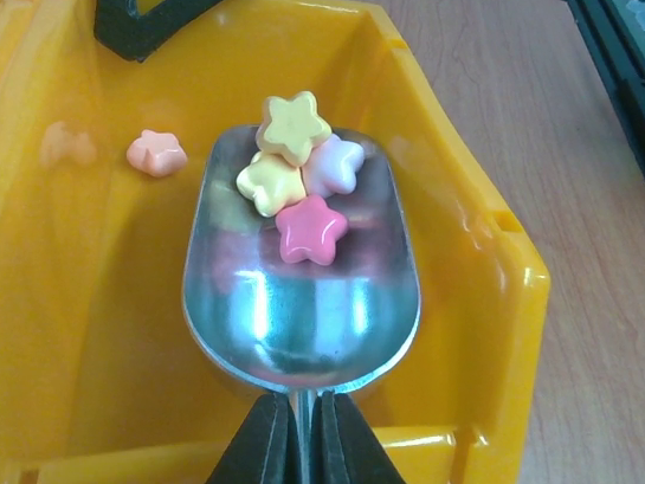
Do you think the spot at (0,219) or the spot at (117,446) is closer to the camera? the spot at (0,219)
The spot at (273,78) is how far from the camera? ~0.197 meters
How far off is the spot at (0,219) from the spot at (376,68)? ~0.138 meters
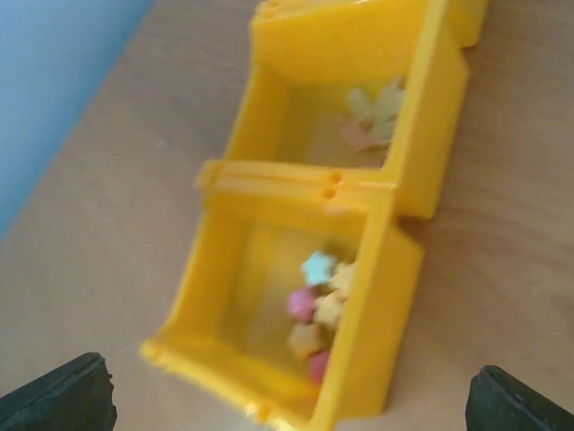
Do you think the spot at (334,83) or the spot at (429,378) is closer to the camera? the spot at (429,378)
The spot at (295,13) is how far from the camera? ~0.283 meters
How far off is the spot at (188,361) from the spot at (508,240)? ~0.191 meters
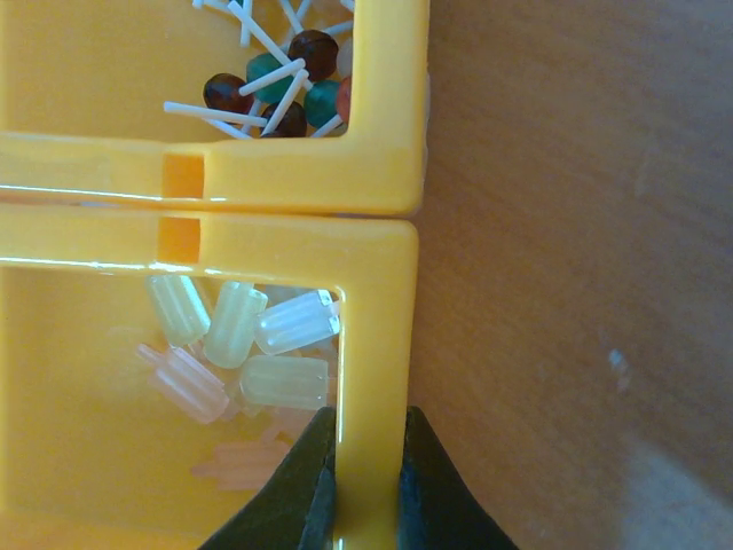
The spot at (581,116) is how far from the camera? ~0.099 meters
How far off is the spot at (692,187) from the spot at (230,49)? ~0.134 meters
